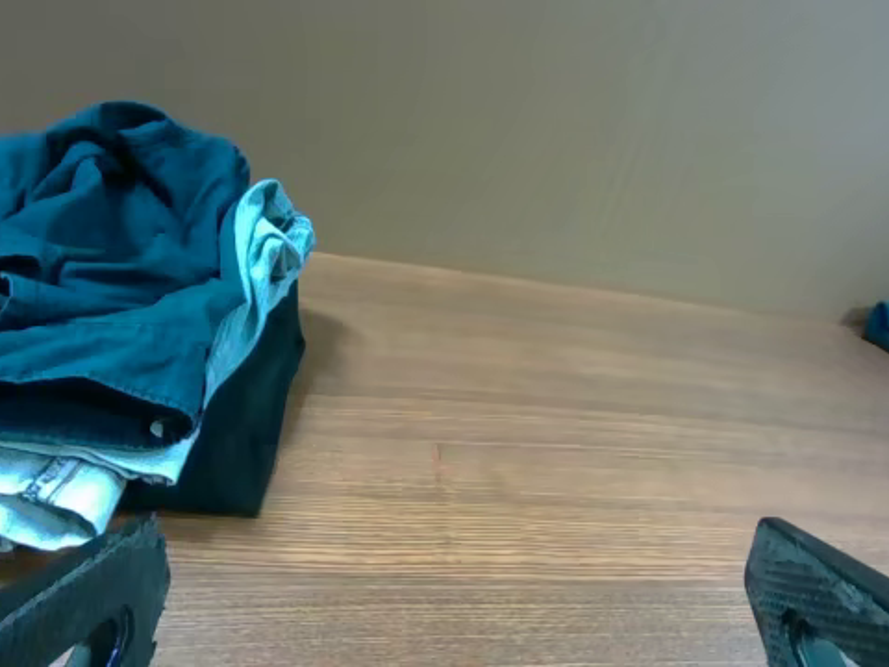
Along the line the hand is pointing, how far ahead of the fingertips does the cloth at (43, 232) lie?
21 cm
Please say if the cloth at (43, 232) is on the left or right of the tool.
left
